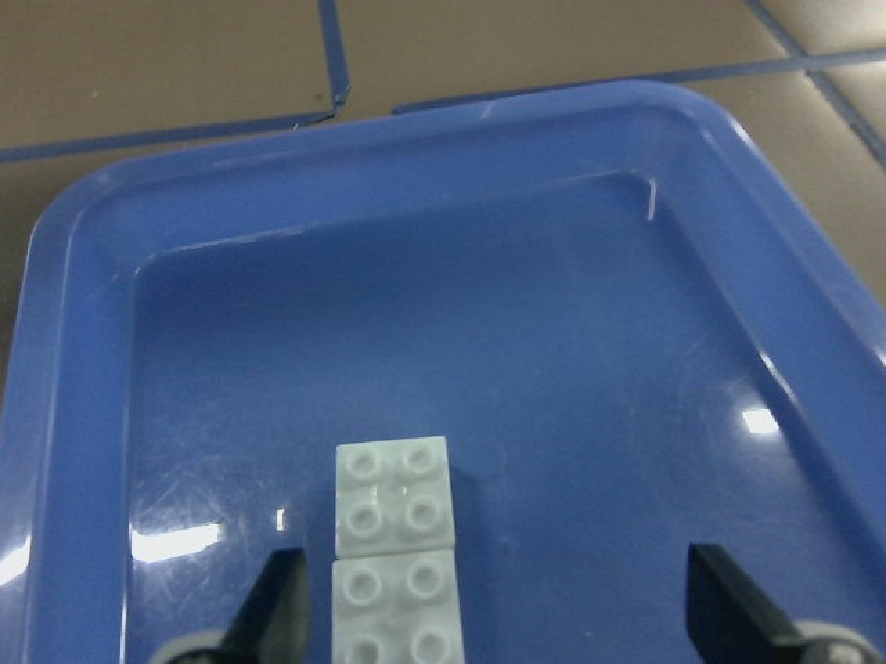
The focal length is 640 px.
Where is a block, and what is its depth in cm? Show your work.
Position in the image: (395, 602)
Opposite edges: (332, 606), (458, 606)
Size in pixels = 458 - 332 = 126 px
Physical size ~ 3.2 cm
Depth = focal length * physical size / size in pixels = 640 * 3.2 / 126 = 16.3 cm
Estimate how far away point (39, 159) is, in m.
0.293
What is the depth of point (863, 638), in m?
0.174
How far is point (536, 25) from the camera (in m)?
0.359
